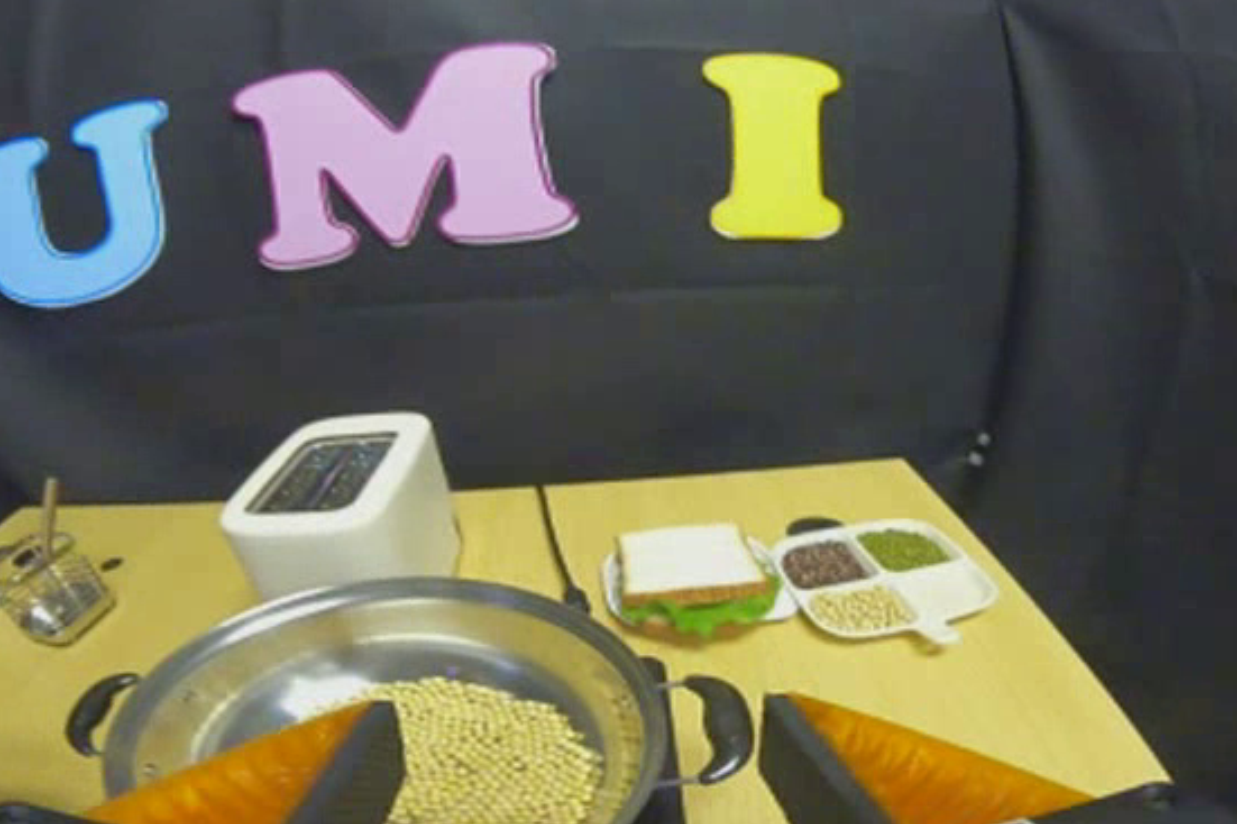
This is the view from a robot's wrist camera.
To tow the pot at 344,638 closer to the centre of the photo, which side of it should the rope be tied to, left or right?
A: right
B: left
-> A
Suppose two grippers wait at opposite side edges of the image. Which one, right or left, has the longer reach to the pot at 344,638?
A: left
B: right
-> B
